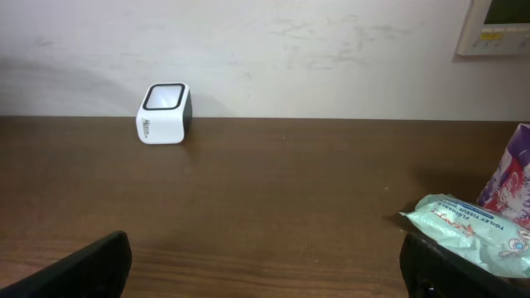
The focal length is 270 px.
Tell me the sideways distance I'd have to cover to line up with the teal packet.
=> 22.3 cm right
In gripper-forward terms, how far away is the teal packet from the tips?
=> 14.7 cm
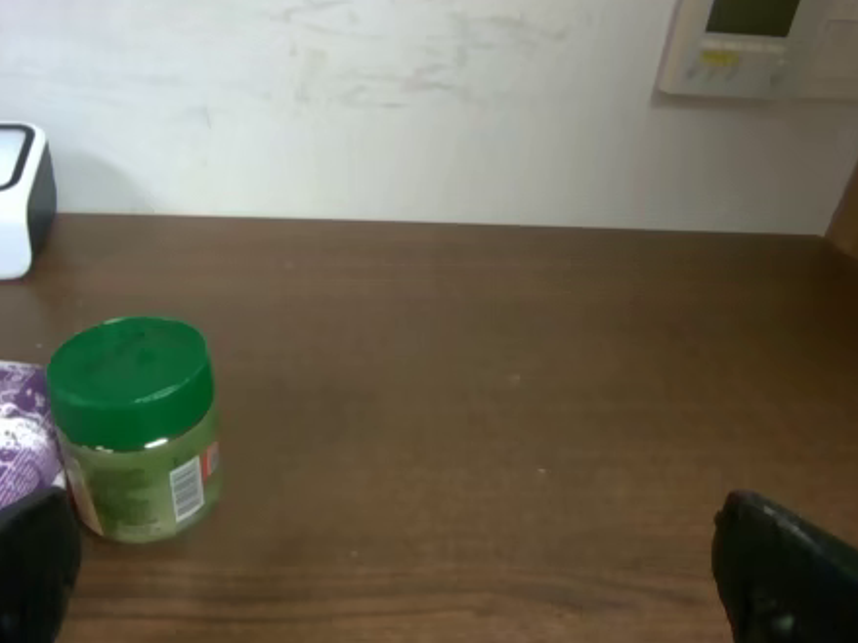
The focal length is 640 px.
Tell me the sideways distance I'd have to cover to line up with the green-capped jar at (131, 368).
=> 10.9 cm left
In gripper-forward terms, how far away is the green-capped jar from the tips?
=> 15.6 cm
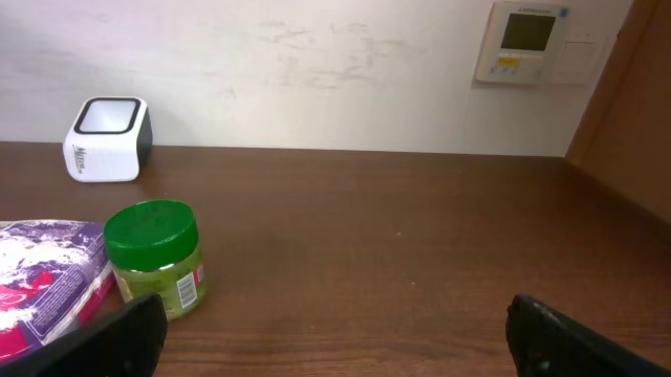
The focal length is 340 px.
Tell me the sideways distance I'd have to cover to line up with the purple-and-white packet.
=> 19.7 cm left
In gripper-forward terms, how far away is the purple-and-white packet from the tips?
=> 11.8 cm
